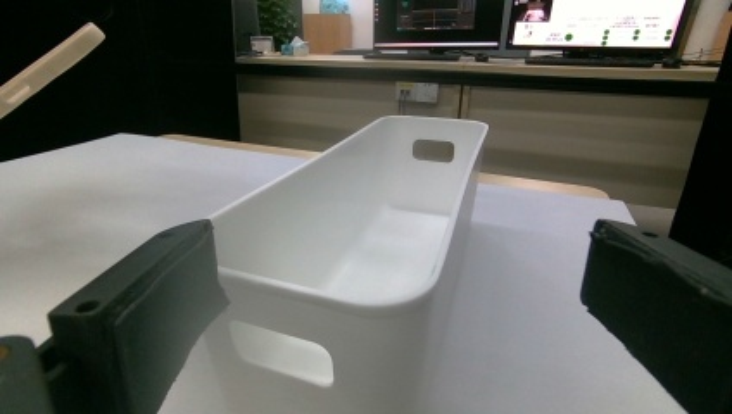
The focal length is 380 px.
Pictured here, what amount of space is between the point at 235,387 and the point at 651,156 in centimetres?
163.9

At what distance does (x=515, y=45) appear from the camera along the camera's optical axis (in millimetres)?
1637

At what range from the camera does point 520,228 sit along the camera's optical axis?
0.356 meters

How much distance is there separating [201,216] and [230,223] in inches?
9.29

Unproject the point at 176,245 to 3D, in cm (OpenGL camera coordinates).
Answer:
(-3.9, -0.8, -7.7)

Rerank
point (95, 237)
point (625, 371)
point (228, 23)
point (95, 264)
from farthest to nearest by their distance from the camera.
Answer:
point (228, 23)
point (95, 237)
point (95, 264)
point (625, 371)

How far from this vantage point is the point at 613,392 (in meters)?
0.195

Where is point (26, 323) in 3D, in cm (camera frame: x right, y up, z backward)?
(-21.4, -7.4, -23.6)

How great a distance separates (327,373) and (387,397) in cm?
10.7

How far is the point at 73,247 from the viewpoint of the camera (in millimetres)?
322

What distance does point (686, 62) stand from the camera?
1392mm

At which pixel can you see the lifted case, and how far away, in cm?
(47,64), 25.9 cm

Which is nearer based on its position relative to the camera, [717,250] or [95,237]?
[95,237]

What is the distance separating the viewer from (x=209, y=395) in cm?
18.9

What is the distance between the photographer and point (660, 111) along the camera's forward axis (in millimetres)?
1290

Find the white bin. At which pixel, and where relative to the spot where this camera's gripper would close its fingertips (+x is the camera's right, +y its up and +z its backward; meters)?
(363, 250), offset (-0.010, -0.031, -0.201)

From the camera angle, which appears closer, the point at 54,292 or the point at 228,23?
the point at 54,292

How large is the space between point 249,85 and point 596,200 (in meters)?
1.690

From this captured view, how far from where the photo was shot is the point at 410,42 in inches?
71.30
